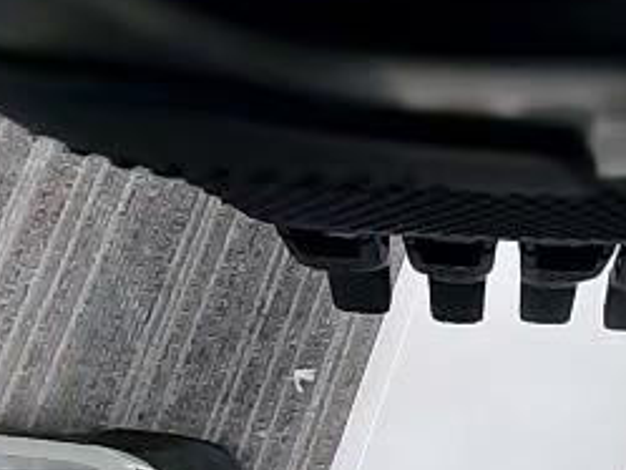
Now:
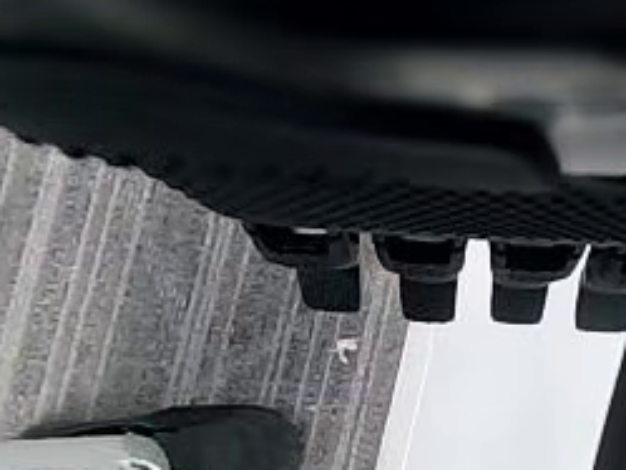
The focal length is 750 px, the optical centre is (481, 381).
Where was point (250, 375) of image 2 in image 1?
[202, 395]
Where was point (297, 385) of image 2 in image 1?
[249, 410]
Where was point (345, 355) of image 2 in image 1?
[301, 385]
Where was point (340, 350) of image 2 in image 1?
[296, 379]
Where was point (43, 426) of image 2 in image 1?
out of view
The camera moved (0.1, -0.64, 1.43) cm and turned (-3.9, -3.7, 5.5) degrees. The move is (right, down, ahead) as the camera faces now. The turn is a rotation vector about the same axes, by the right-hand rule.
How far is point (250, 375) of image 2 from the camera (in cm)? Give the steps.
Same point in image 1: (202, 395)
Lens distortion: small
Without the rotation = (202, 395) rotated by (3.9, 3.7, -5.5) degrees = (256, 368)
Parallax in y = 368 − 375 = -7 px, too small to triangulate
Depth ≈ 61.2 cm
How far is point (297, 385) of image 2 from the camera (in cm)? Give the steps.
Same point in image 1: (249, 410)
Lens distortion: small
Without the rotation = (249, 410) rotated by (3.9, 3.7, -5.5) degrees = (303, 378)
Parallax in y = 378 − 385 = -7 px, too small to triangulate
Depth ≈ 62.7 cm
